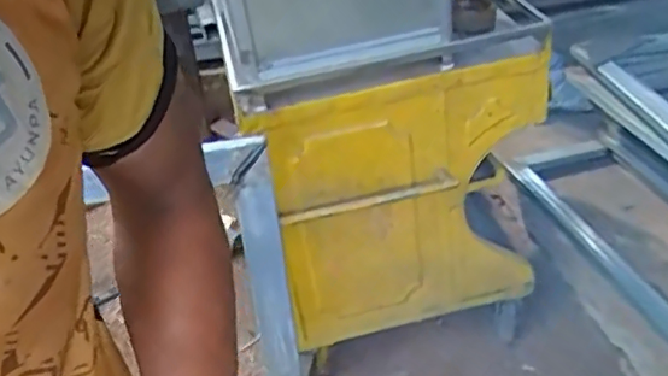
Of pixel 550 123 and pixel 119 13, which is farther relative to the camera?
pixel 550 123

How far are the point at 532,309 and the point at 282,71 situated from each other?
947 millimetres

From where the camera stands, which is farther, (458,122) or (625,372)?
(625,372)

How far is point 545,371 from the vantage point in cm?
164.8

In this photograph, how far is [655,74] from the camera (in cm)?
211.8

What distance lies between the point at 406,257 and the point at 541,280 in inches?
18.01

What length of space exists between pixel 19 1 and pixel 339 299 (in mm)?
1253

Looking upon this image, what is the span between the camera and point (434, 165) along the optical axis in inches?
52.32

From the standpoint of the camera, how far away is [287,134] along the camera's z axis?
1265mm

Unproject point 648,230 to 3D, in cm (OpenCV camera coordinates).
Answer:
(82.1, 11.2, 176.7)

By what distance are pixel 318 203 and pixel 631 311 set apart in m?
0.79

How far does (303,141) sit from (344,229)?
0.22m

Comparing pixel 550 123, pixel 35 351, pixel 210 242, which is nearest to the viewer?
pixel 35 351

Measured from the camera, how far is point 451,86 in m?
1.25

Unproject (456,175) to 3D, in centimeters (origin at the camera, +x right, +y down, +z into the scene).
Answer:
(24.3, -2.5, 134.4)

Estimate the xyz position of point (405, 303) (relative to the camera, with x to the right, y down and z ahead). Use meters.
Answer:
(0.162, 0.260, 1.529)

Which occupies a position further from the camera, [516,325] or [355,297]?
[516,325]

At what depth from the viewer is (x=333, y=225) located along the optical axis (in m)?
1.37

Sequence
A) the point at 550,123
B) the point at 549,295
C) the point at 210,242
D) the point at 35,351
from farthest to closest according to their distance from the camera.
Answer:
the point at 550,123 → the point at 549,295 → the point at 210,242 → the point at 35,351

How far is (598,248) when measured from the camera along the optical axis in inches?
67.22

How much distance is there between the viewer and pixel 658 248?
1692 millimetres

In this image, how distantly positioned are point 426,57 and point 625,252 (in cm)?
85.3

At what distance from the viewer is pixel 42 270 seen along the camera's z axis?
0.901ft
